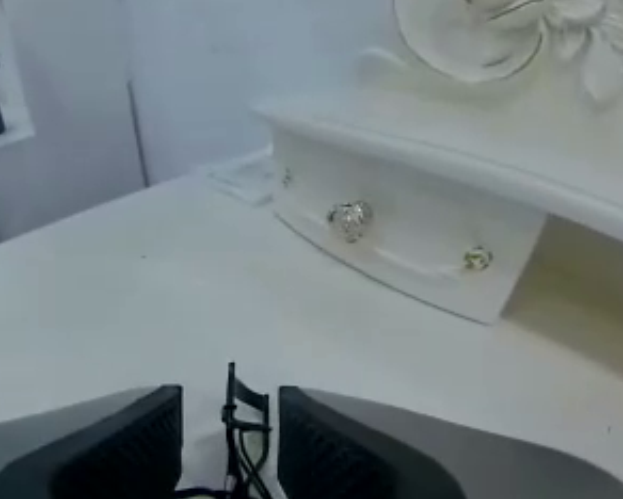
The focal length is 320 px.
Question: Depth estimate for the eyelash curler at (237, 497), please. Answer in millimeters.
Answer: 90 mm from the camera.

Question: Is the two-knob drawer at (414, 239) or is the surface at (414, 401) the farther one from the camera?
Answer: Probably the two-knob drawer at (414, 239).

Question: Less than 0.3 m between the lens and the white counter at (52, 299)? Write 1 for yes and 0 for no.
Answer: 1

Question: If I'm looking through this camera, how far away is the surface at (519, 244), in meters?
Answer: Looks like 0.146 m.

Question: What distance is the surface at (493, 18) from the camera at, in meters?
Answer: Depth: 0.181 m.

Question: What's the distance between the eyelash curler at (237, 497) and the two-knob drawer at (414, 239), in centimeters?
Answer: About 14.1 cm, straight-line.

